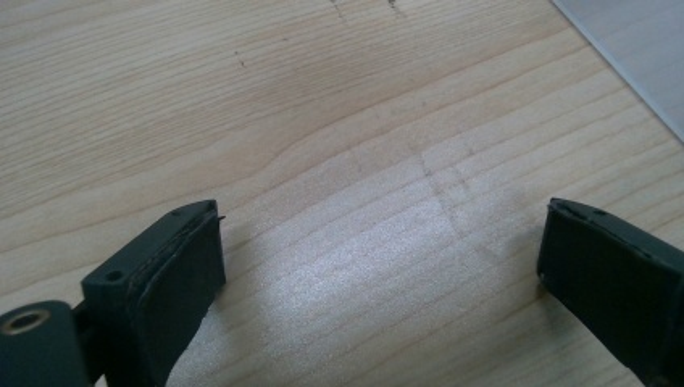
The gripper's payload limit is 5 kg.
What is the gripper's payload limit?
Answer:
The gripper's payload limit is 5 kg.
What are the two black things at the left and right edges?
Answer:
They are the jaws of a gripper.
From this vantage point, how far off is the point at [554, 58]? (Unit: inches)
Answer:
4.9 in
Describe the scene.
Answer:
A pale wood-grain surface fills most of the view, with a few dark marks and a patch of reflected light. Two dark gripper fingers reach in from the sides, and a greyish, translucent-looking flat piece sits in the top right corner.
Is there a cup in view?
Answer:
No, there isn't.
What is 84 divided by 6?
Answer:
84 divided by 6 is 14.
